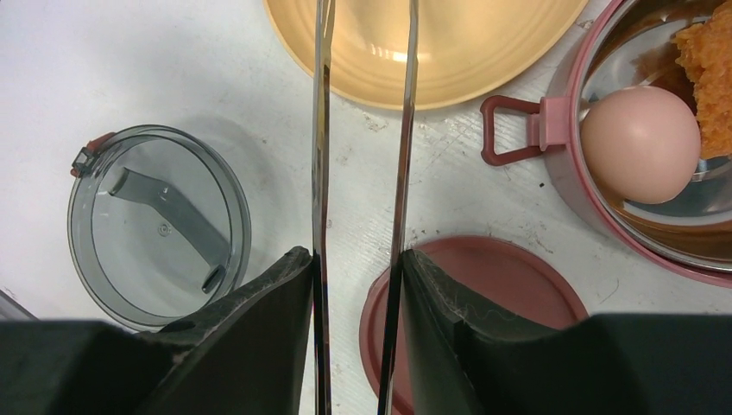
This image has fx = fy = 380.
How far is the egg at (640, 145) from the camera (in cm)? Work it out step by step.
Actual span ≈ 5.6 cm
Edges: (640, 86), (640, 202)
Apparent span = 202 - 86 = 116 px
Distance from the camera = focal length × actual span / apparent span = 380 × 5.6 / 116 = 18.3 cm
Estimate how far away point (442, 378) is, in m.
0.077
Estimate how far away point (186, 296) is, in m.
0.310
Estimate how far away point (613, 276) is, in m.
0.220
